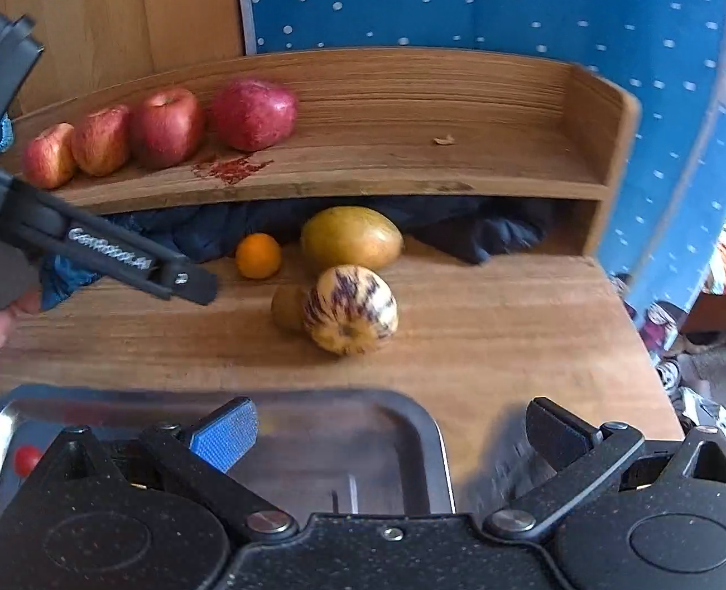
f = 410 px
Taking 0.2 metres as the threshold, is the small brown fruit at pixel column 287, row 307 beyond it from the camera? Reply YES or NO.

YES

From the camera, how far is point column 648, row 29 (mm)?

The camera is 237 millimetres from point column 648, row 29.

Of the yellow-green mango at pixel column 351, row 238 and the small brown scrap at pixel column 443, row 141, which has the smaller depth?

The closer one is the yellow-green mango.

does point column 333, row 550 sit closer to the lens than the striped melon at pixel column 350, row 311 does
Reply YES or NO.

YES

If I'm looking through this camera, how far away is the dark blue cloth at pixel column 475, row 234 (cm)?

Looks like 30.3 centimetres.

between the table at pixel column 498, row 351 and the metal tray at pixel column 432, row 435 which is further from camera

The table, by depth.

